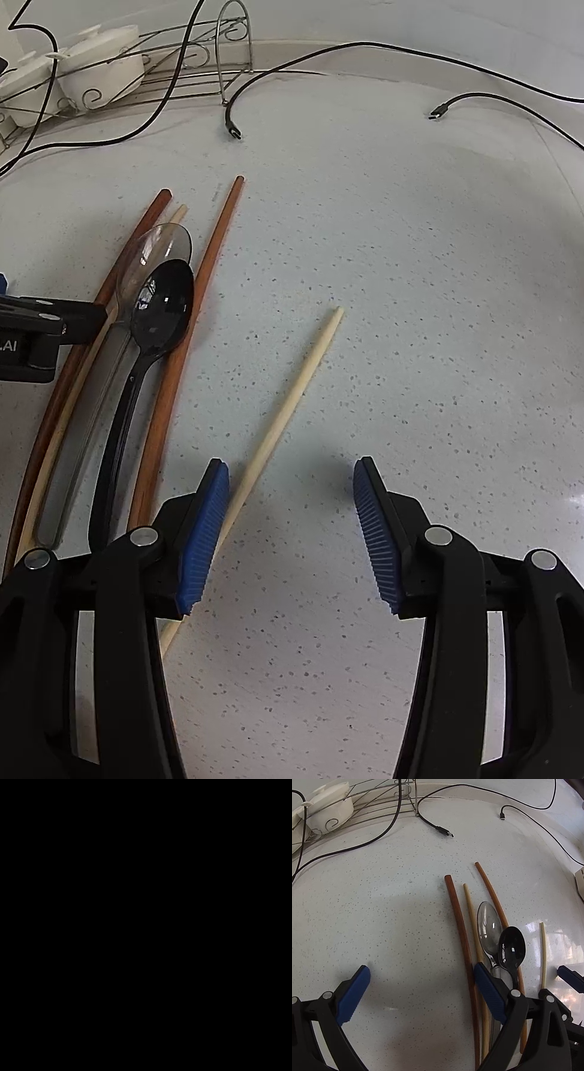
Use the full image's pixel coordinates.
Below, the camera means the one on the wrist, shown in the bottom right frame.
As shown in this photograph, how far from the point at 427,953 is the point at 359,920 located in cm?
7.5

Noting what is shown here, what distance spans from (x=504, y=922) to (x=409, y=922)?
0.316ft

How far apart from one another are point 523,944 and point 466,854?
0.123 m

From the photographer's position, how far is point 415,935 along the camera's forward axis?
4.84 inches

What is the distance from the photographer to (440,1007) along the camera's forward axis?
0.108 metres

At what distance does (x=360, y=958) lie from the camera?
4.38 inches

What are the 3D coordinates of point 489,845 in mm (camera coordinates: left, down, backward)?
(-79, -117, -169)

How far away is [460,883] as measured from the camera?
0.143 metres

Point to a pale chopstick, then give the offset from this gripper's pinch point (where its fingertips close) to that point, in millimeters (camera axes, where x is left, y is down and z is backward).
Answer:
(472, 918), offset (-48, -46, -3)

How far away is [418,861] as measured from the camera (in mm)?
146

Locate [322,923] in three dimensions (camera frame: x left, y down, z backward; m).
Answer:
(0.127, -0.003, -0.114)

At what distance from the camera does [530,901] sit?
15.0cm

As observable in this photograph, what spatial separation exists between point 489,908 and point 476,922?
19 millimetres

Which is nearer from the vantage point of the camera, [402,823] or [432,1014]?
[432,1014]

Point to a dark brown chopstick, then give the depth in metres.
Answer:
(458, 925), 0.128 metres

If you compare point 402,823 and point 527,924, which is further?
point 402,823

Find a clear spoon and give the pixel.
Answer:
(488, 927)

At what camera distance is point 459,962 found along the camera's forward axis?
12.1cm

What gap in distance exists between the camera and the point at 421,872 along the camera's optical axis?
0.142 metres

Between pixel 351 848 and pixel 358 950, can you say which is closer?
pixel 358 950
